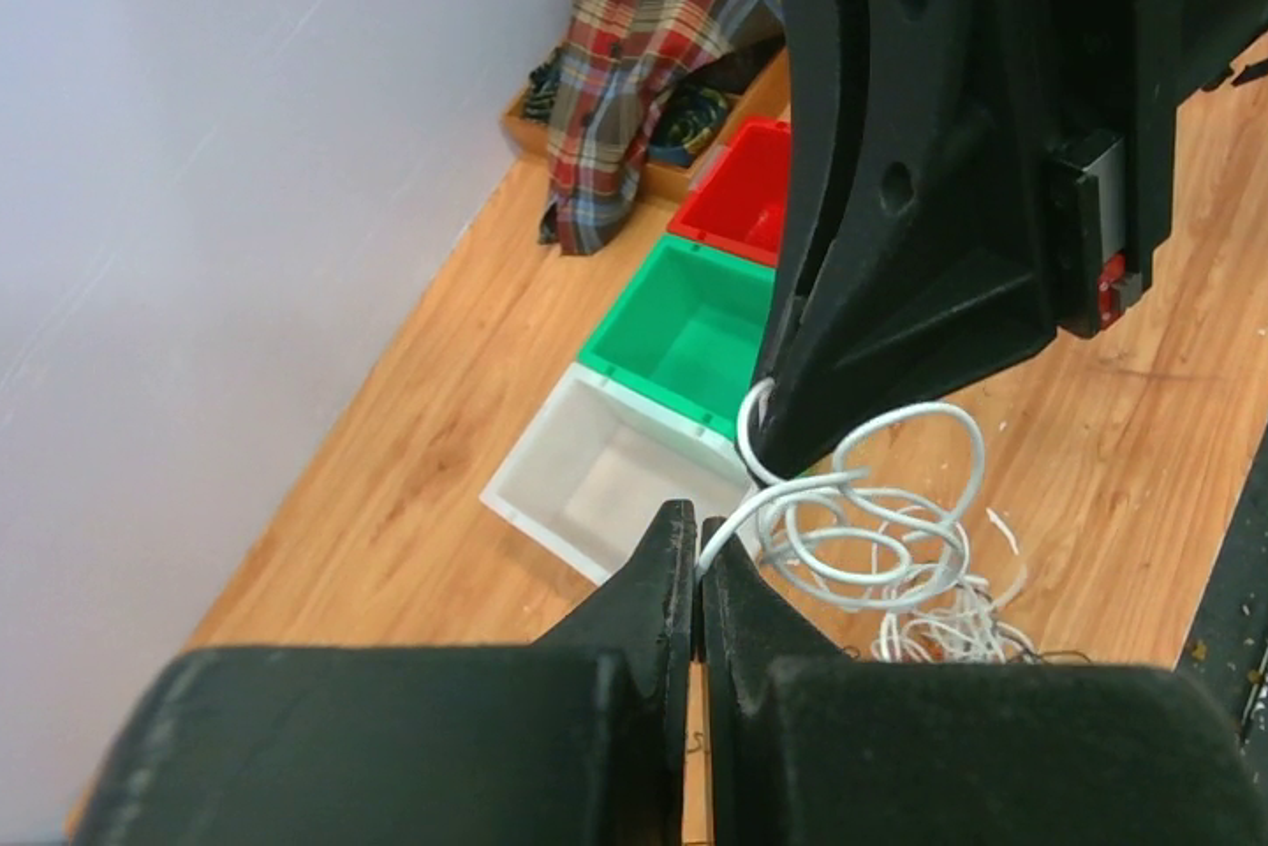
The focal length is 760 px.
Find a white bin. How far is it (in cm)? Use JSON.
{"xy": [608, 457], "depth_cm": 60.4}
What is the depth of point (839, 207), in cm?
16.4
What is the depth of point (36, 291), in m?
0.519
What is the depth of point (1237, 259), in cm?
49.4
